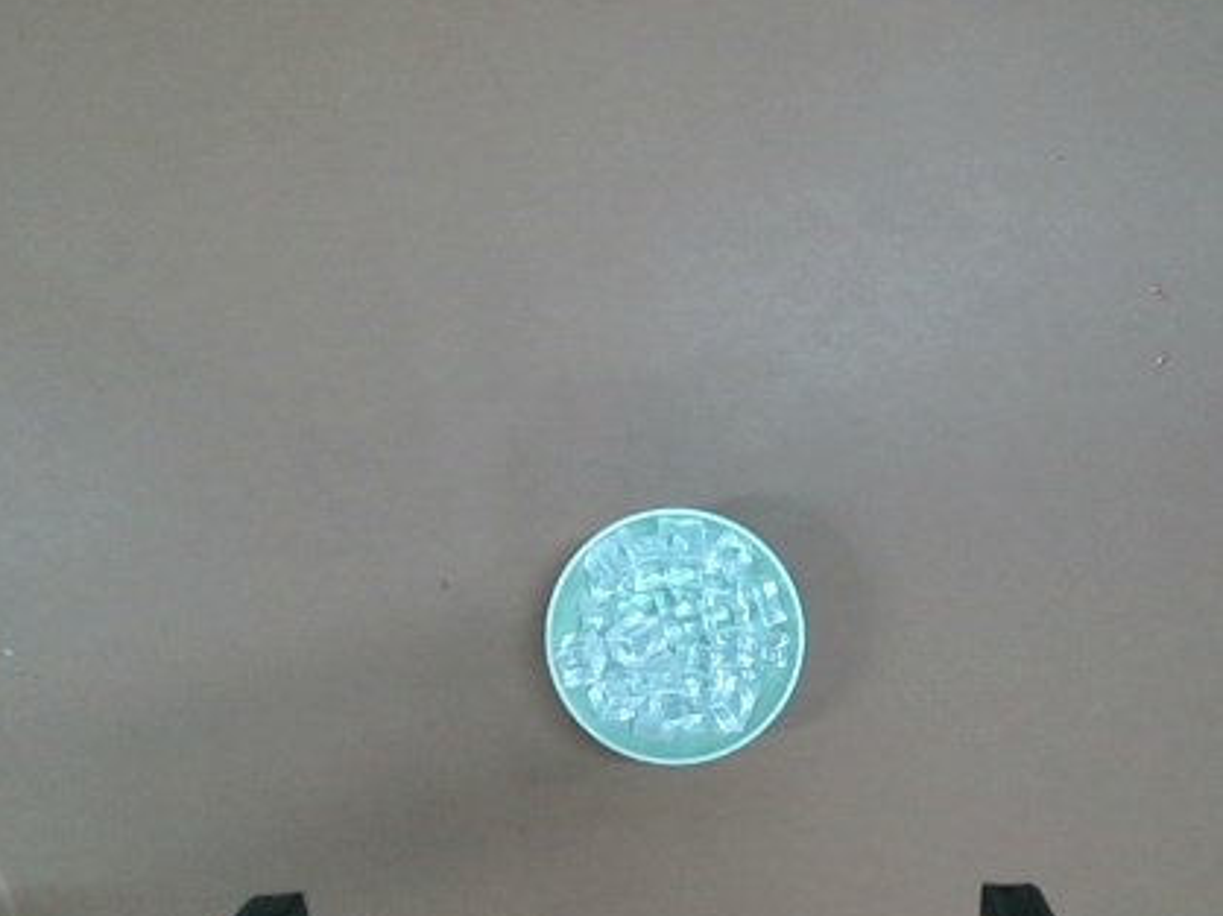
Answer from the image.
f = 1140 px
Q1. the bowl how wide
Answer in a sentence.
A1. I'd estimate 13.7 cm.

Q2. how far away is the bowl from the camera in this shot
Tell me briefly.
A2. Depth: 60.0 cm.

